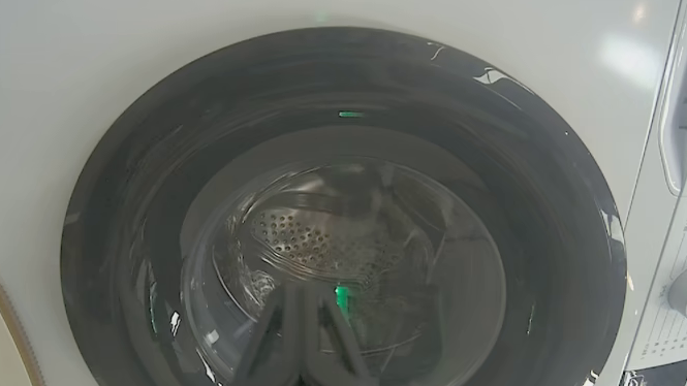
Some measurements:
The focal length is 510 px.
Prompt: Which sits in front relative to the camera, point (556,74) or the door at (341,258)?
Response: Point (556,74)

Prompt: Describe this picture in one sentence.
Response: A close view of the front of a white washing machine or dryer, with a round, dark-rimmed glass door that shows a metal drum inside and dark reflections on the glass.

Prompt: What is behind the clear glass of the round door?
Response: A metal drum with small holes in it is behind the glass.

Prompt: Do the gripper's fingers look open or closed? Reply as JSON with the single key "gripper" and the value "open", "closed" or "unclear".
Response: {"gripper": "unclear"}

